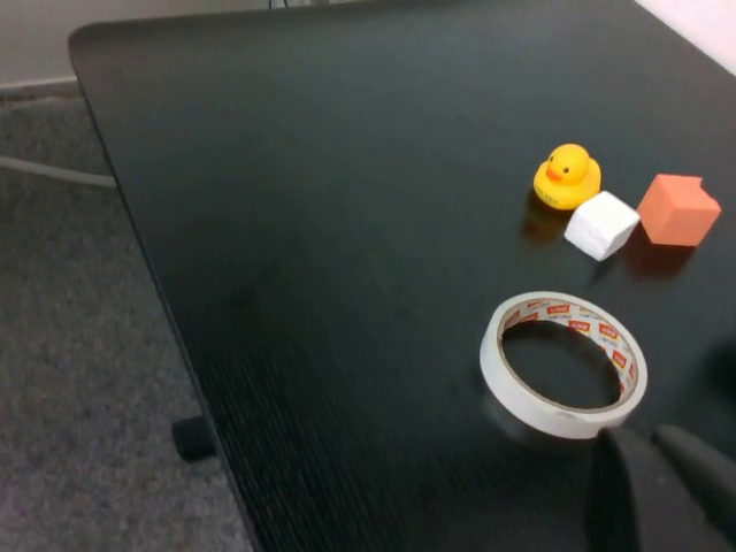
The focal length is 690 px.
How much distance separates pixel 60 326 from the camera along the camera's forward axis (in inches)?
41.17

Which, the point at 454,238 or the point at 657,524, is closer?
the point at 657,524

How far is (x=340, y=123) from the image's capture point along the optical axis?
47.0 centimetres

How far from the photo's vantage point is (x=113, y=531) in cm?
86.2

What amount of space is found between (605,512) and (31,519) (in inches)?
35.79

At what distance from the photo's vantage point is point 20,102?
1.390 m

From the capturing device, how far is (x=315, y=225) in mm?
407

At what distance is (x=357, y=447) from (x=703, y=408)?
18.5 cm

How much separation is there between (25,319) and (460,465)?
90.8 cm

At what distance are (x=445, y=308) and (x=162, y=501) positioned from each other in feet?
2.131

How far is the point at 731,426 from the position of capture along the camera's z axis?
0.359 m

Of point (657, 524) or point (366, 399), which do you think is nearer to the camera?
point (657, 524)

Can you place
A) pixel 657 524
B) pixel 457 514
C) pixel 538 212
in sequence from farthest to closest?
1. pixel 538 212
2. pixel 457 514
3. pixel 657 524

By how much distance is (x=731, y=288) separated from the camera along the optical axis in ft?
1.392

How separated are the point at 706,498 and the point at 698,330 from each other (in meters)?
0.341

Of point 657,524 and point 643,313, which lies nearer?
point 657,524

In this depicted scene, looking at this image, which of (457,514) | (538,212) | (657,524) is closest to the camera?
(657,524)

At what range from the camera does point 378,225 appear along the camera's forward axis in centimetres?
41.5

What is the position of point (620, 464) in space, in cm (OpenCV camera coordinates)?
(3.7, 2.6, 9.9)

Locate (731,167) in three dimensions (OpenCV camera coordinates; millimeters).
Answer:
(267, -84, 502)

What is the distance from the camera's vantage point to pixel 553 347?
1.214ft

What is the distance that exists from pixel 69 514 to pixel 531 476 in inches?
28.58

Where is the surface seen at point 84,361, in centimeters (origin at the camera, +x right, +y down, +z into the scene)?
(-39.6, 11.3, 101.0)
